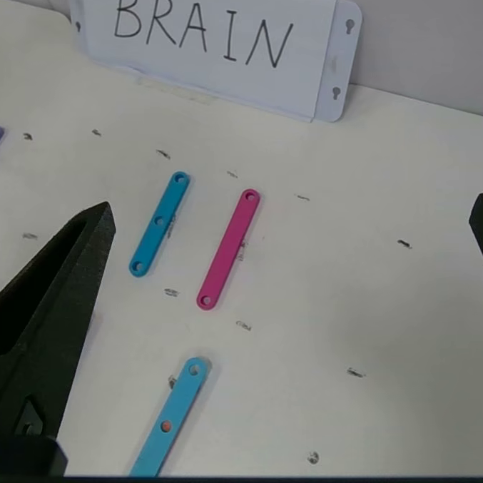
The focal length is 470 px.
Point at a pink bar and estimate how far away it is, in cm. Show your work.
Location: (220, 270)
Edge pixels: (203, 309), (253, 190)
Apparent size = sqrt((253 - 203)**2 + (309 - 190)**2) = 129 px
Actual size ~ 12.9 cm
Distance from the camera = focal length * actual size / apparent size = 470 * 12.9 / 129 = 47.0 cm
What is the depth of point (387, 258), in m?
0.43
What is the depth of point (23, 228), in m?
0.49
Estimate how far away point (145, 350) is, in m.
0.42
